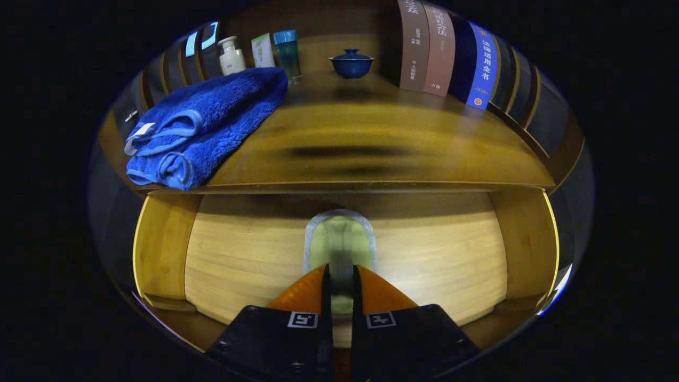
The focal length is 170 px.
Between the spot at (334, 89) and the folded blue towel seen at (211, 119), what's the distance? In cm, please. 16.5 cm.
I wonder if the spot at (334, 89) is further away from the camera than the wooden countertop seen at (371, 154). Yes.
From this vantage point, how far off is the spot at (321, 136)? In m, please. 0.122 m.
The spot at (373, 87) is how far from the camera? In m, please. 0.195 m.
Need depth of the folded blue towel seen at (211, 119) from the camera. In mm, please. 86 mm.
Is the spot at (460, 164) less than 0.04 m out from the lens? No.
